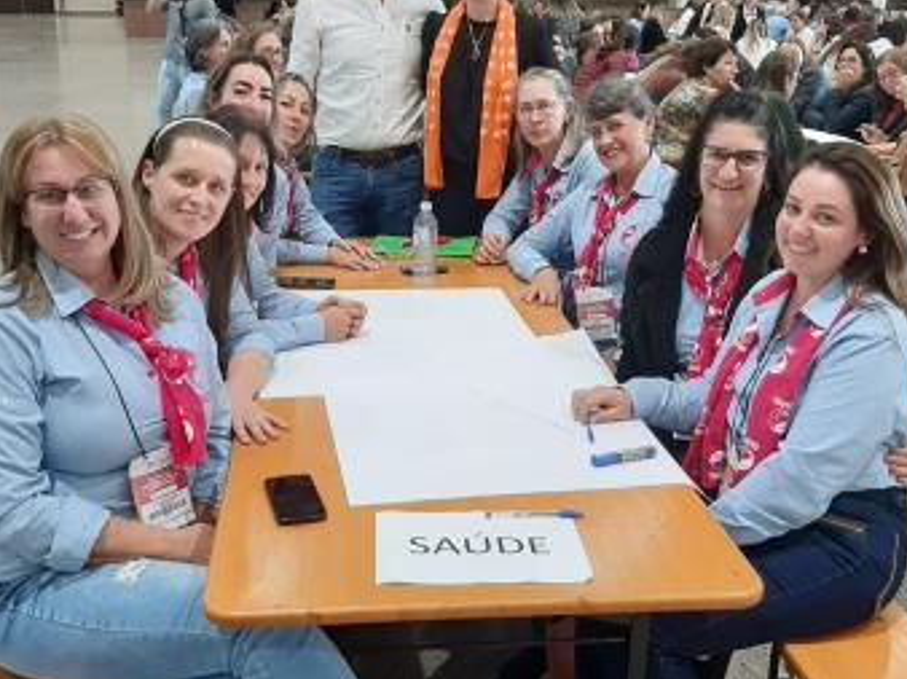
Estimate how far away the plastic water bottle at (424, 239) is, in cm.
324.8
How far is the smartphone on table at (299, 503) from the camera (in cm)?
177.5
